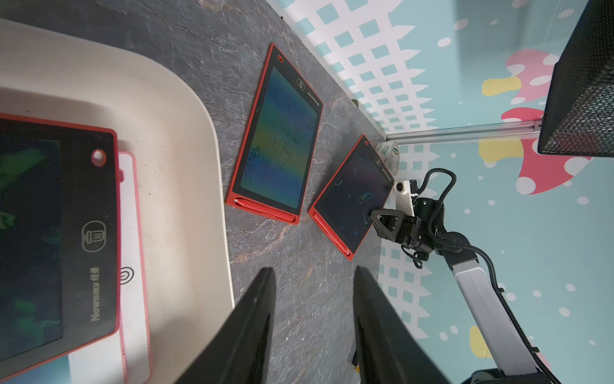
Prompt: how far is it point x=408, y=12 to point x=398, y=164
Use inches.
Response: 20.2 in

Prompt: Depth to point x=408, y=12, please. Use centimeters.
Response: 32.6 cm

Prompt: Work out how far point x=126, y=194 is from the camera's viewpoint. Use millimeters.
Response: 172 mm

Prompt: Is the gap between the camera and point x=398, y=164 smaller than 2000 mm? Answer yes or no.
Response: yes

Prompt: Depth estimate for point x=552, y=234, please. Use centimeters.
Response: 55.5 cm

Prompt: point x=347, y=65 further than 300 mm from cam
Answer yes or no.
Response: yes

